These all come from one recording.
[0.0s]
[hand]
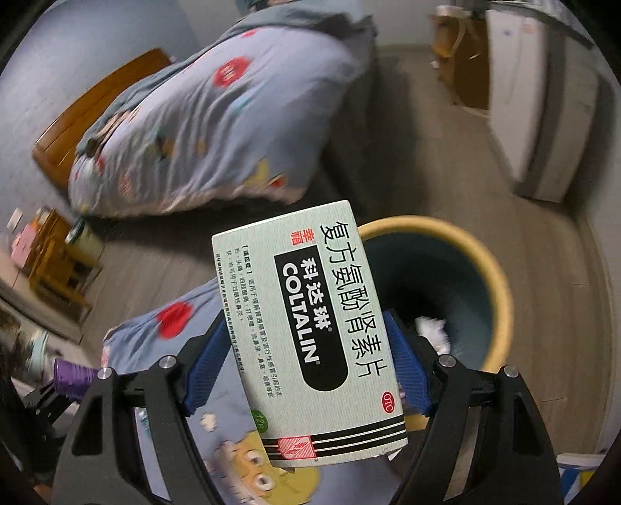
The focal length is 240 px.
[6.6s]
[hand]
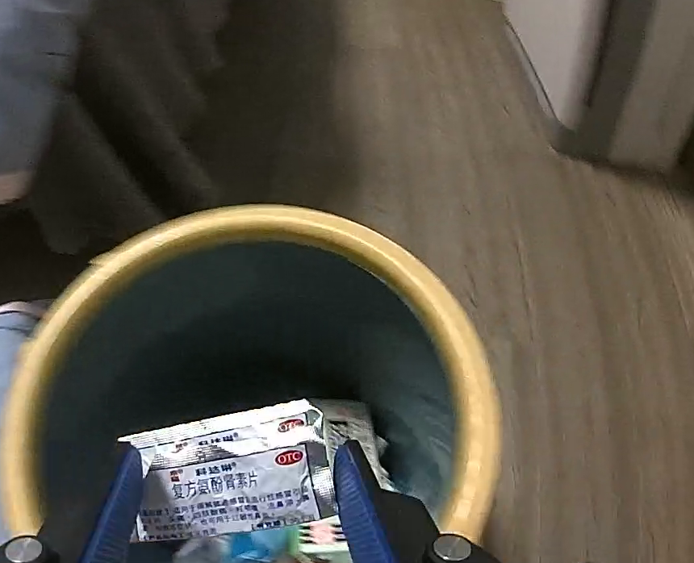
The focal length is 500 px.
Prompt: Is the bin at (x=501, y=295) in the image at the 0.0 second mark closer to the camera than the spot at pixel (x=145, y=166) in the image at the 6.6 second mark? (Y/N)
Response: Y.

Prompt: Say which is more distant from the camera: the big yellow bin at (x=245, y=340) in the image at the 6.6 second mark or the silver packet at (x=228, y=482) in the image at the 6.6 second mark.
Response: big yellow bin

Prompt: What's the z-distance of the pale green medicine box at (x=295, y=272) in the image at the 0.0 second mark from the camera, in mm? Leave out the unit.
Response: 102

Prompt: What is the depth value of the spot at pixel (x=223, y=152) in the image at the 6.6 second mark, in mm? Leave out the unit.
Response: 721

